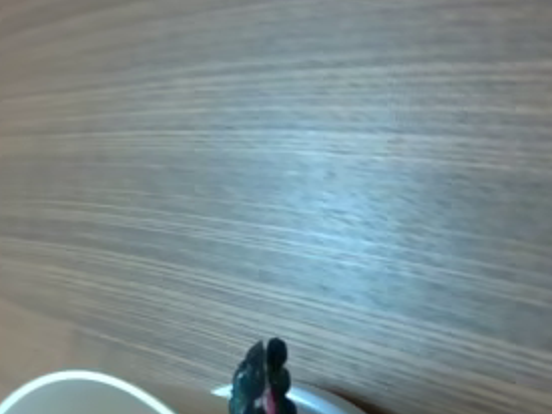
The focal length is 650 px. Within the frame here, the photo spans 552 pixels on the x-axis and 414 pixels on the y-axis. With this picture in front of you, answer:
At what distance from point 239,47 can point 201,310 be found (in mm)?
122

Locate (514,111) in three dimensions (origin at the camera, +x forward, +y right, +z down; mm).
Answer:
(217, 78, -31)

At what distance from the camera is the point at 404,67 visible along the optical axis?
246 mm

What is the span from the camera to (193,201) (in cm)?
31.0

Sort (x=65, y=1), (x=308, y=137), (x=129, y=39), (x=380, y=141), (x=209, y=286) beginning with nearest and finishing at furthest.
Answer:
(x=380, y=141)
(x=308, y=137)
(x=209, y=286)
(x=129, y=39)
(x=65, y=1)

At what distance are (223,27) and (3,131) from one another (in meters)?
0.208

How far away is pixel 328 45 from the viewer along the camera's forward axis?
0.887 feet

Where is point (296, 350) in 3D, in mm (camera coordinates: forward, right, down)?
(261, 8, 58)

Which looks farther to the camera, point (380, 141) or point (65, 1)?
point (65, 1)

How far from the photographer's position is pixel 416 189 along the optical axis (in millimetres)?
237

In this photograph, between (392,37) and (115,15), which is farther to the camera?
(115,15)

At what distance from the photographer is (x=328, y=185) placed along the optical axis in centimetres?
26.1

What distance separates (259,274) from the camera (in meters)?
0.278

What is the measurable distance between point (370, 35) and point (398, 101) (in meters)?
0.031

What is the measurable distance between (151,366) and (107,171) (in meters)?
0.111

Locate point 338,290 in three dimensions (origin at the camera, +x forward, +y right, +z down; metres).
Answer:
(0.252, 0.024, 0.032)

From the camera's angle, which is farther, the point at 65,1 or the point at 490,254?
the point at 65,1

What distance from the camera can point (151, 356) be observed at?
0.315m

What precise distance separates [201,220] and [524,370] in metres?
0.157

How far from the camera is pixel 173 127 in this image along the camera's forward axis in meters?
0.325

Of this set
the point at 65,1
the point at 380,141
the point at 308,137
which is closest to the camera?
the point at 380,141

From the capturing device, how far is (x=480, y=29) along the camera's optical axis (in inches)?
9.01
